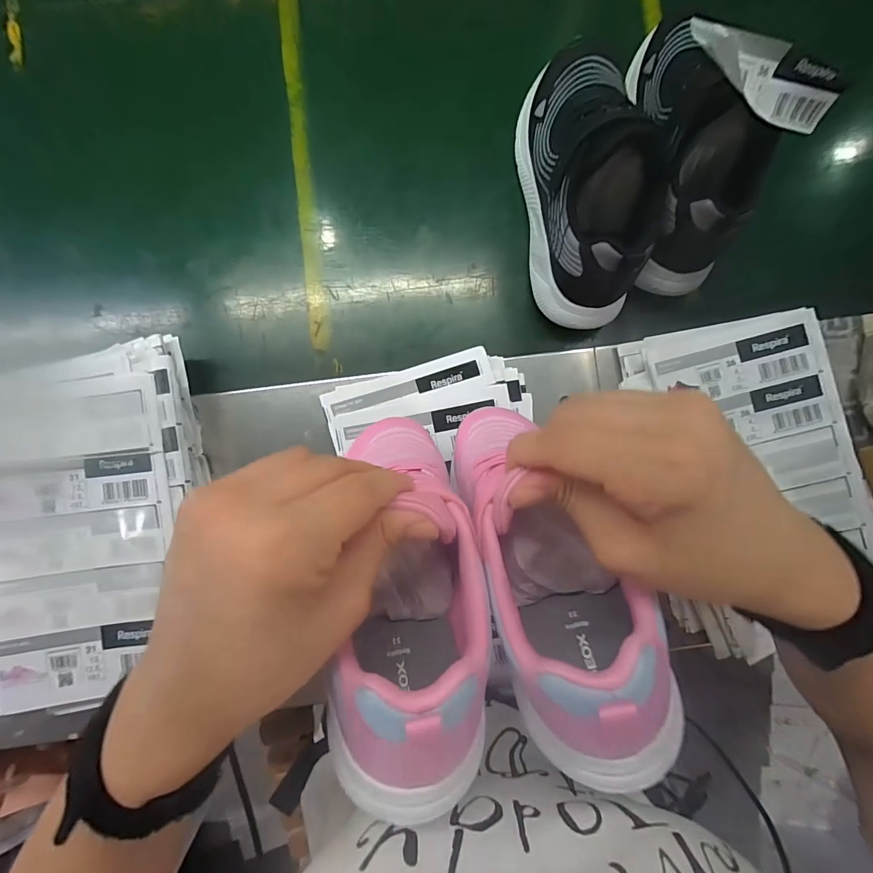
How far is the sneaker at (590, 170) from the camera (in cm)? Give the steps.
Opposite edges: (575, 43), (610, 323)
True span across the view ≈ 23.6 cm
Span in the image = √((610 − 575)² + (323 − 43)²) = 282 px
Focal length ≈ 400 px
Distance = focal length × true span / span in the image = 400 × 23.6 / 282 = 33.5 cm
